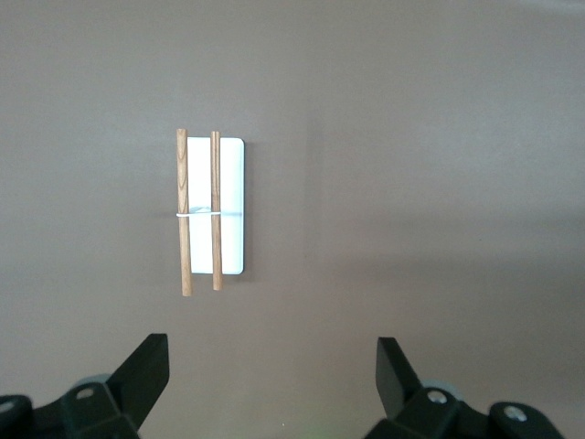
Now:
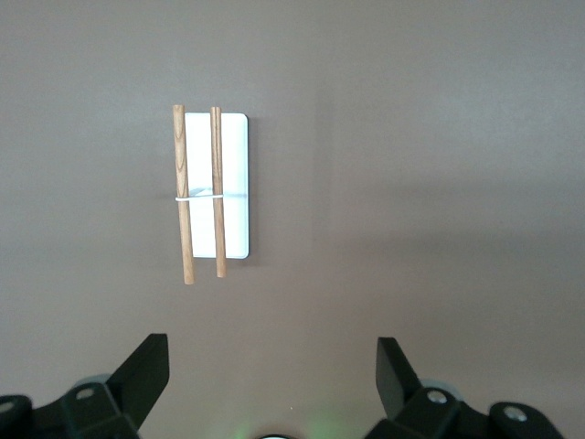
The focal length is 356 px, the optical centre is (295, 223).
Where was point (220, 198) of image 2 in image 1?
[218, 214]
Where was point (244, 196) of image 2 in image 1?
[240, 214]
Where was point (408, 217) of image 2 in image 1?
[393, 234]
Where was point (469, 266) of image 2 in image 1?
[451, 281]
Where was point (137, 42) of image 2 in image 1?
[144, 73]
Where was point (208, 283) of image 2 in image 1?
[205, 295]
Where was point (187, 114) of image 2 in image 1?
[189, 138]
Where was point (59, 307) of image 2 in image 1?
[58, 321]
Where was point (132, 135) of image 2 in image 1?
[135, 157]
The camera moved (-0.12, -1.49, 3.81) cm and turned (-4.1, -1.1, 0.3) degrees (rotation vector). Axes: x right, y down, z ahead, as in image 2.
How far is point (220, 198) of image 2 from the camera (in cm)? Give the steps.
Same point in image 1: (218, 214)
Lens distortion: small
With the camera's turn undone = (218, 214) rotated by (4.1, 1.1, -0.3) degrees = (225, 189)
Parallax in y = 189 - 198 = -9 px, too small to triangulate
Depth by eye: about 49.5 cm
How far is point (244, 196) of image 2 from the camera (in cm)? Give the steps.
Same point in image 1: (240, 214)
Lens distortion: small
With the camera's turn undone = (240, 214) rotated by (4.1, 1.1, -0.3) degrees = (247, 189)
Parallax in y = 189 - 196 = -7 px, too small to triangulate
Depth by eye: about 59.3 cm
